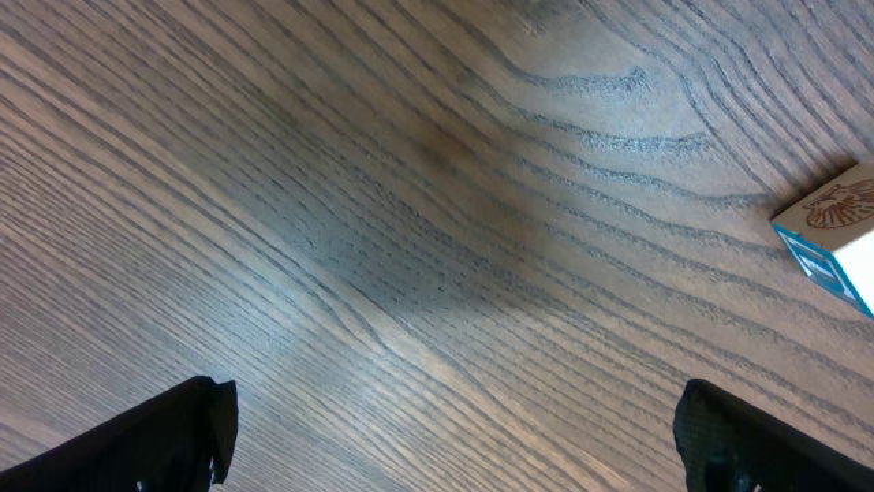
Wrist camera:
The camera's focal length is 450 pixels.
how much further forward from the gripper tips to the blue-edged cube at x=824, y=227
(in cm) About 4.8 centimetres.
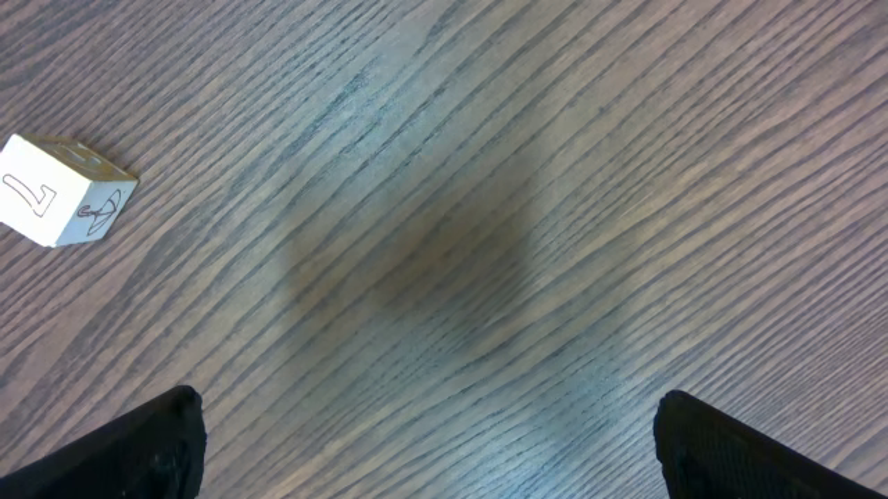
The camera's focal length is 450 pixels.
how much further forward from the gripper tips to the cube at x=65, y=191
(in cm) About 8.0 centimetres.
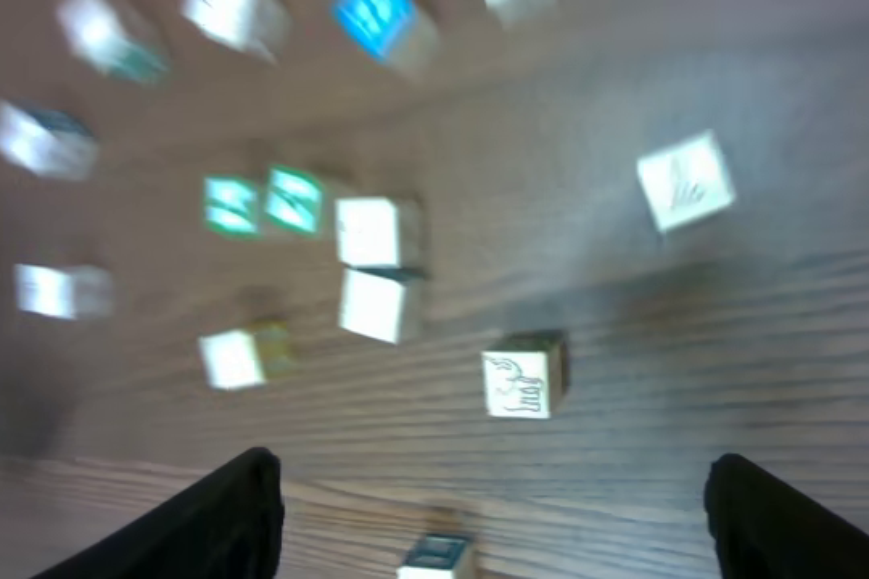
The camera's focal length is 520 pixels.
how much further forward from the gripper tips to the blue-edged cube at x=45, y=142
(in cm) About 26.3 centimetres.
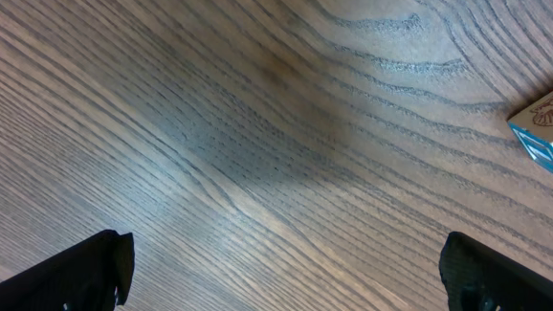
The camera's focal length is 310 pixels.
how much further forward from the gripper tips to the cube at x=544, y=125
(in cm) About 4.8 centimetres.
